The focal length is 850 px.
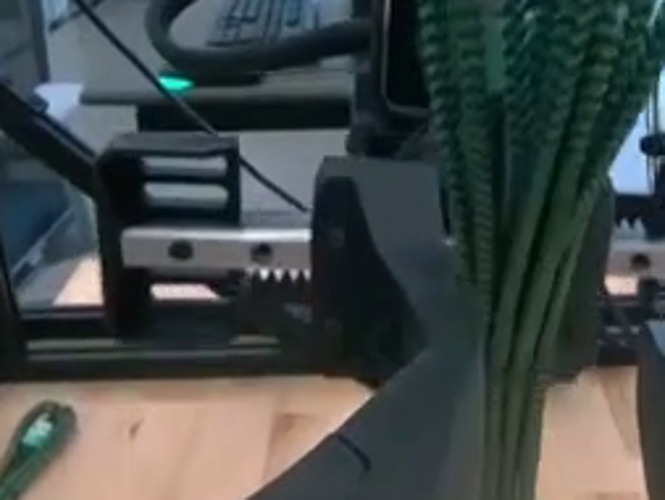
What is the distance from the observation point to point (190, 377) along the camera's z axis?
650mm

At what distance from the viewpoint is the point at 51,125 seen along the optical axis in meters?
0.574

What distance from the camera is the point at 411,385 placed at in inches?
3.33

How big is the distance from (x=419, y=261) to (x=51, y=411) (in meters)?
0.470

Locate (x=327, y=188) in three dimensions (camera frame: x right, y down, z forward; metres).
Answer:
(0.000, -0.015, 0.208)

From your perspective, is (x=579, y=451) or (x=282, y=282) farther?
(x=579, y=451)

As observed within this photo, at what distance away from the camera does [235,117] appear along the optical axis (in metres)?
1.100

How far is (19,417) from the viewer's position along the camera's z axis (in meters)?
0.622

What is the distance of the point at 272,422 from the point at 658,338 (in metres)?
0.519

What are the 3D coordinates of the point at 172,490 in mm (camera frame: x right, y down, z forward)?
(-93, 145, 546)

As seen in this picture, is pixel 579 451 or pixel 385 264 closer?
pixel 385 264

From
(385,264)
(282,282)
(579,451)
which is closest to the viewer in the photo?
(385,264)

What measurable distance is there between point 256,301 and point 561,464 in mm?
354

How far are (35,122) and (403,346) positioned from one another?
1.400 ft

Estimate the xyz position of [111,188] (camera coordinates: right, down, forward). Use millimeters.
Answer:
(-55, -16, 232)

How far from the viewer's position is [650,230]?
230mm

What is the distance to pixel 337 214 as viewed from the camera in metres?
0.210

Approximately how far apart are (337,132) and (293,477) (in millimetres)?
1088

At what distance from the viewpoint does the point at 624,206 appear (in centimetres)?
23.1

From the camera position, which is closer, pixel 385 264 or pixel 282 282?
pixel 385 264

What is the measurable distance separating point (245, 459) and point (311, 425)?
0.163 feet

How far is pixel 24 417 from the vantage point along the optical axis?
1.998 feet

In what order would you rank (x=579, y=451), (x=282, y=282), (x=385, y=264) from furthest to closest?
(x=579, y=451), (x=282, y=282), (x=385, y=264)
